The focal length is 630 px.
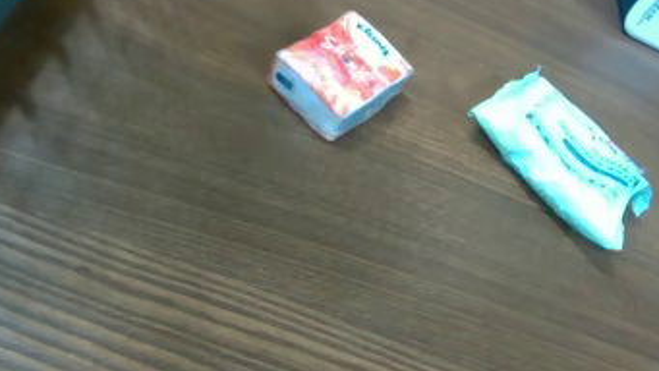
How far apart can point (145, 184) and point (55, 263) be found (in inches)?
2.30

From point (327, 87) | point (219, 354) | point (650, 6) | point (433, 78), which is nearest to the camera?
point (219, 354)

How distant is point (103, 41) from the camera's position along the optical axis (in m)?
0.344

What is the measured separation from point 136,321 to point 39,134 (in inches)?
4.11

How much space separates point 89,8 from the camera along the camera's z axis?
0.352 meters

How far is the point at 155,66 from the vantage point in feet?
1.140

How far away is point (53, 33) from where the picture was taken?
0.334 m

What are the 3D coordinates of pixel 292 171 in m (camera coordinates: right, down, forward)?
(-0.020, -0.007, 0.344)

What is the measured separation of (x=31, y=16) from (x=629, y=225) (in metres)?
0.390

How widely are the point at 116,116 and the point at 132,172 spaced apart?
0.034 meters

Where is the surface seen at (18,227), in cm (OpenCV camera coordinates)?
(-13.7, 1.8, 27.3)

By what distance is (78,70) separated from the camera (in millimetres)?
327

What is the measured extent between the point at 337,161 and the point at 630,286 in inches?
8.10

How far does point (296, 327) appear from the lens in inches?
11.62

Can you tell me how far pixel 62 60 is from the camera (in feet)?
1.074

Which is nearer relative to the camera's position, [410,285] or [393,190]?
[410,285]

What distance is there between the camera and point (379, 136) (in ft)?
1.251

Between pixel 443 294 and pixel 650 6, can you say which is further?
pixel 650 6

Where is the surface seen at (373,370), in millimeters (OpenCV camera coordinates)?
(21, 89, 298)

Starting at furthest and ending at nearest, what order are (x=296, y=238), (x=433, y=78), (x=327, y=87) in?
1. (x=433, y=78)
2. (x=327, y=87)
3. (x=296, y=238)

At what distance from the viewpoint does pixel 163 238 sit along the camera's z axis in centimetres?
29.5

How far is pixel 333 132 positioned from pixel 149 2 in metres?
0.132

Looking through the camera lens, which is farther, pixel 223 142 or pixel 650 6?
pixel 650 6
